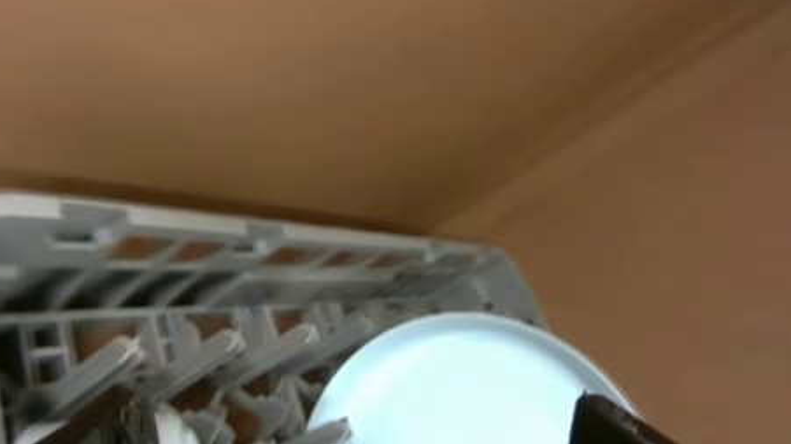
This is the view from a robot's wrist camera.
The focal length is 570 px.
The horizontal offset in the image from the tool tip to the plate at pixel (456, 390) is 5.2 cm to the right.
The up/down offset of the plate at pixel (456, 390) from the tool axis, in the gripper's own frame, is 14.8 cm down.
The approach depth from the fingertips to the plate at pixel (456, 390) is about 17.2 cm.
